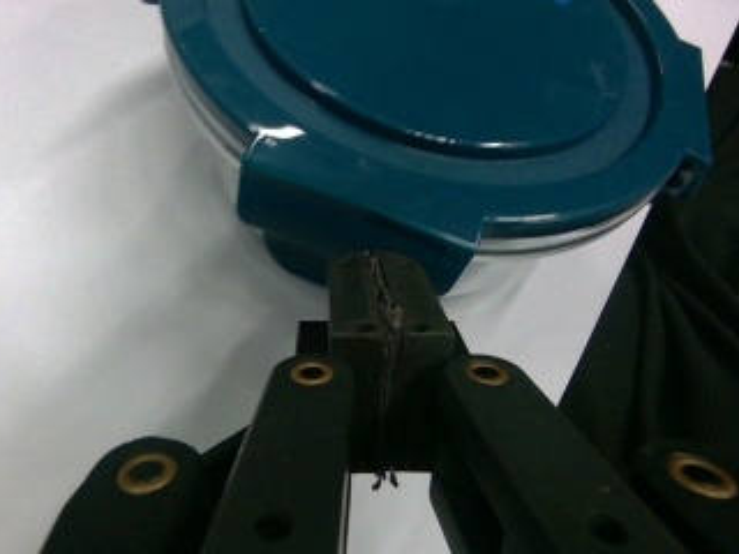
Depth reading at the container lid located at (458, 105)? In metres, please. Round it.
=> About 0.12 m.
